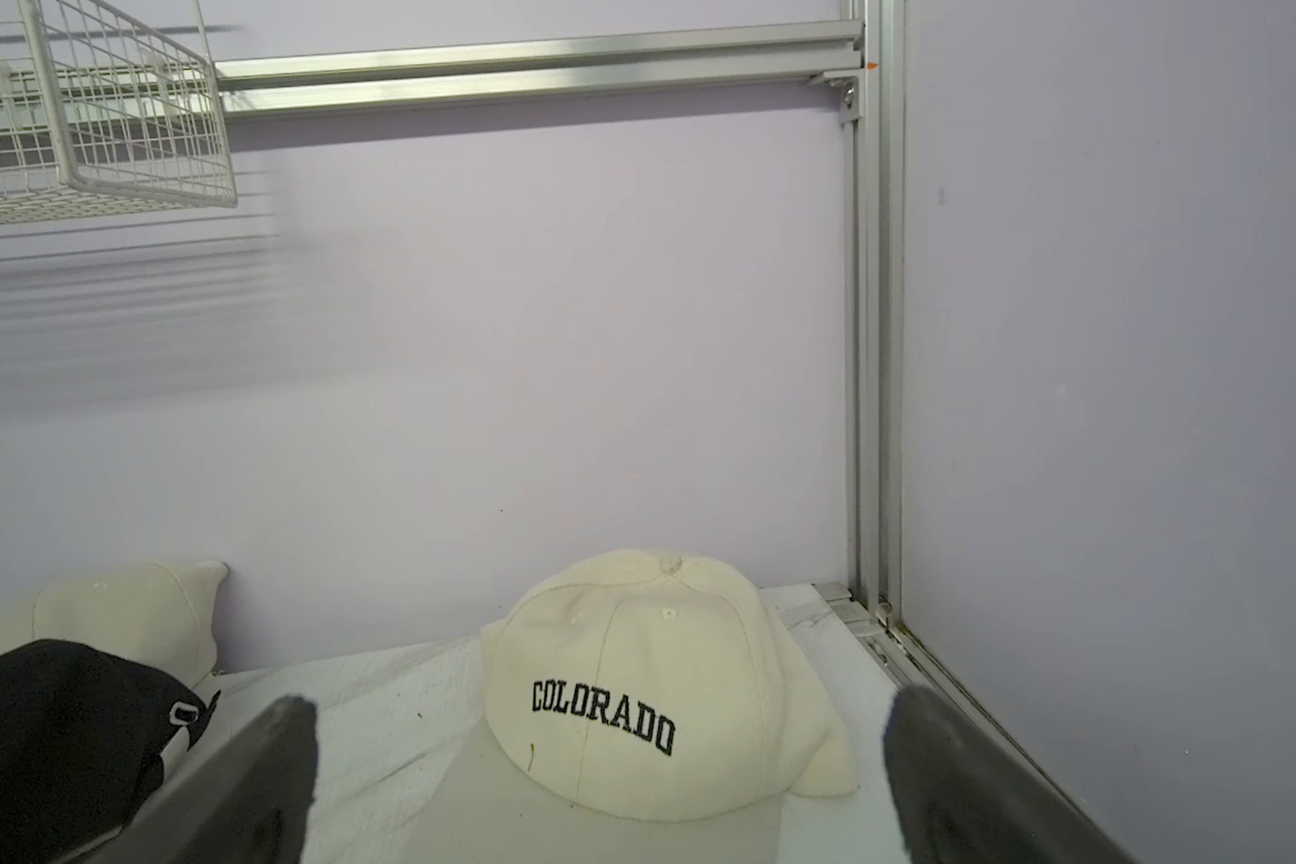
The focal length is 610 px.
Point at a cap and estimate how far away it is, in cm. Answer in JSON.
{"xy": [656, 708], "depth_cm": 31.0}
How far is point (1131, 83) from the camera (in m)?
0.267
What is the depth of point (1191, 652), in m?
0.266
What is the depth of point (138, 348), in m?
0.433
